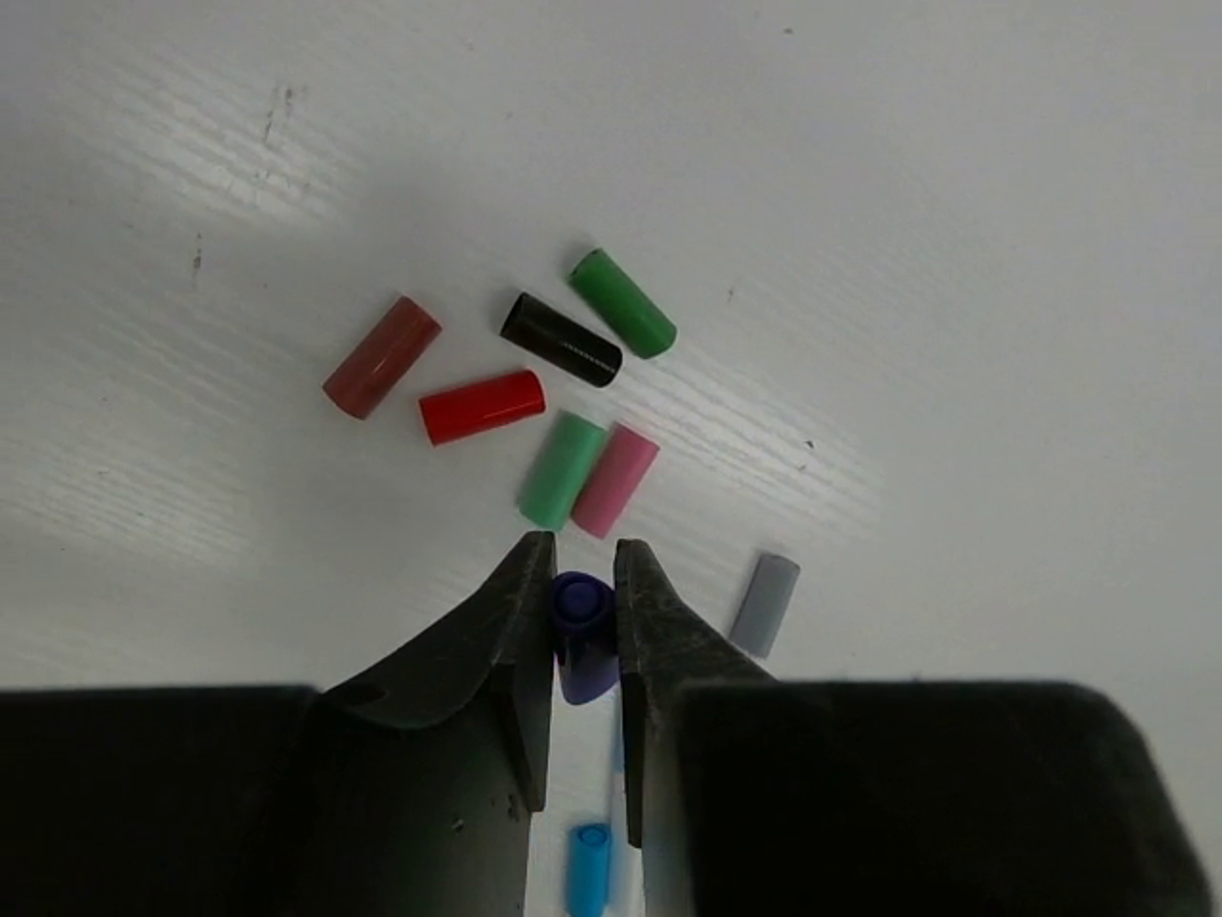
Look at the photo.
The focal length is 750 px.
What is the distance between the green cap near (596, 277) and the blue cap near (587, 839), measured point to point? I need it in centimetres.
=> 17.2
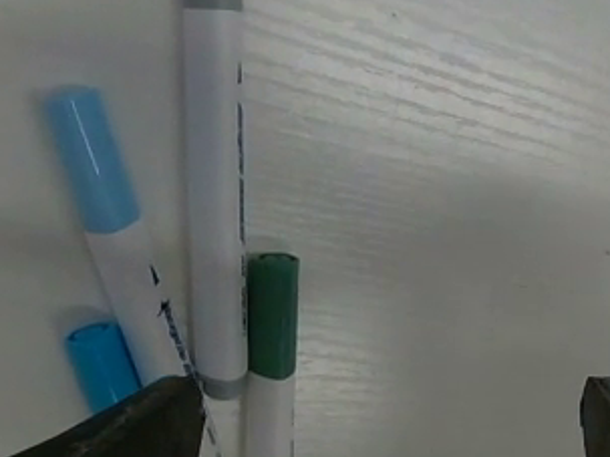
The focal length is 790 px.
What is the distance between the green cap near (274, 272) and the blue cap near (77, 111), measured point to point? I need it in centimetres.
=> 5.6
